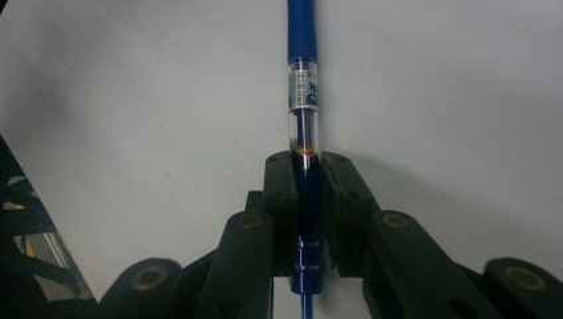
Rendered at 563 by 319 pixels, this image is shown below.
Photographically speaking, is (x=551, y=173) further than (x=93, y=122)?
No

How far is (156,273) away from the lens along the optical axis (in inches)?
2.23

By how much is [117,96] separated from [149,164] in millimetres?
49

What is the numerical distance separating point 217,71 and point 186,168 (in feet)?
0.161

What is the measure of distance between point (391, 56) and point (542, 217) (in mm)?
69

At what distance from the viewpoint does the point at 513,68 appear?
90 millimetres

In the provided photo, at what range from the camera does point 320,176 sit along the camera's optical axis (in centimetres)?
8.9

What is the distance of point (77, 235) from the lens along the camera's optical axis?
0.553ft

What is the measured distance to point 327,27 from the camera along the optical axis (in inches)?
4.61

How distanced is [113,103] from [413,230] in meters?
0.170

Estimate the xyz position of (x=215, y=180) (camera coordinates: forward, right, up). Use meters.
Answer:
(0.133, -0.030, -0.010)

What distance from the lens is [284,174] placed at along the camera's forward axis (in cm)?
8.2

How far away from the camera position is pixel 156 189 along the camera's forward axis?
0.147 m

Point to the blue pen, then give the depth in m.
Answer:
[303,80], 0.092 m

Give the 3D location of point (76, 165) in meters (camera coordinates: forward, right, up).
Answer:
(0.175, -0.125, -0.004)

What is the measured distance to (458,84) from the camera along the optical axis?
9.6 cm

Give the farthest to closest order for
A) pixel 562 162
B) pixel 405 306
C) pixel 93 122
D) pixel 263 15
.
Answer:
pixel 93 122 > pixel 263 15 > pixel 562 162 > pixel 405 306

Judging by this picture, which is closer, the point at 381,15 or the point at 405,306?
the point at 405,306
